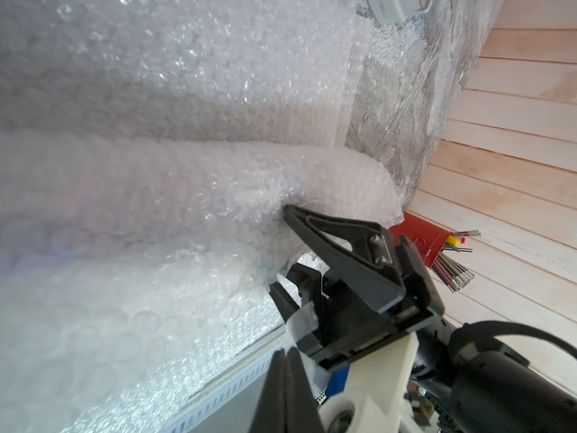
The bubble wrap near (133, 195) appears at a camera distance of 9.7 cm.
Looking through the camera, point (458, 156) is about 64.0 cm away.
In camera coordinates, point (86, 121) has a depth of 11.2 cm.
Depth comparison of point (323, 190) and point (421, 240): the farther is point (421, 240).
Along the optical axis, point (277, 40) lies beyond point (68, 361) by 6.6 cm.
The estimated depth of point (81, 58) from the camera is 10.4 cm.
